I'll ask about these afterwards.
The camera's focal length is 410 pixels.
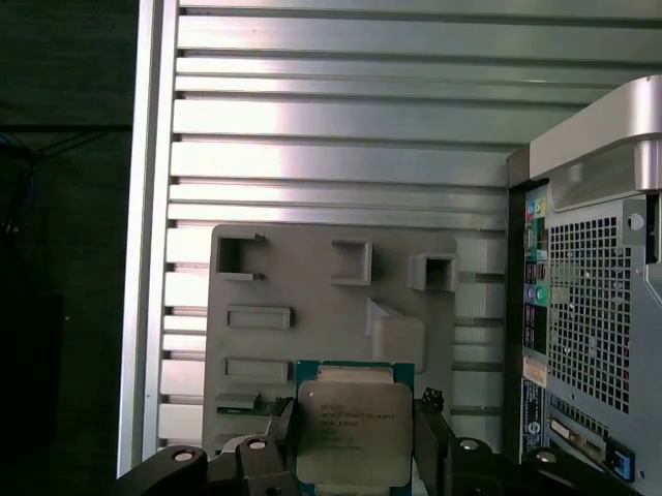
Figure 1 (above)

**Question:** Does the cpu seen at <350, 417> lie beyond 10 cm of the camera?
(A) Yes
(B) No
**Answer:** A

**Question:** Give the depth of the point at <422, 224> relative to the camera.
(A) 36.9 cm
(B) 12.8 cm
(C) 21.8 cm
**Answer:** A

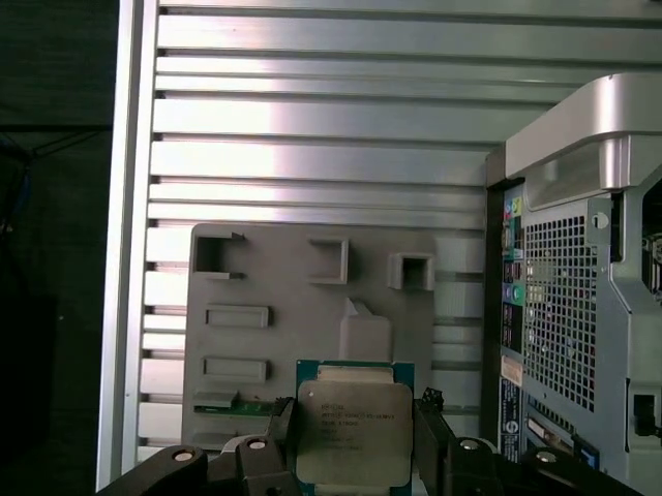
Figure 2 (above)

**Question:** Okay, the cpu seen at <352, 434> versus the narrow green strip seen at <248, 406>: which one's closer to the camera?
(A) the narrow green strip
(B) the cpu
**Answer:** B

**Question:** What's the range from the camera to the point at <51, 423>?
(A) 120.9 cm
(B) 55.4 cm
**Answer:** A

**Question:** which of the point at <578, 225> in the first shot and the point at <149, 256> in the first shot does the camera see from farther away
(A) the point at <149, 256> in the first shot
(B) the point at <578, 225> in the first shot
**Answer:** A

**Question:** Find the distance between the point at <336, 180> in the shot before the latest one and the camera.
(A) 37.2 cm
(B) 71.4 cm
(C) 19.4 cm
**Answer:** A

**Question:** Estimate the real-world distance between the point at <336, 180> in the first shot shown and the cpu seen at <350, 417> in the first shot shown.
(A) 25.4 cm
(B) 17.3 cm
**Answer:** A

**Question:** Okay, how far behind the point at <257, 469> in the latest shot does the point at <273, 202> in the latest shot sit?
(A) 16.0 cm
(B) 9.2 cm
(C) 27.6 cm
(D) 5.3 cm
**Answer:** C

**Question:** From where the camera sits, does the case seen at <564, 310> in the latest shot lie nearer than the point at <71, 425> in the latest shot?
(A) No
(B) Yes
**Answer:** B

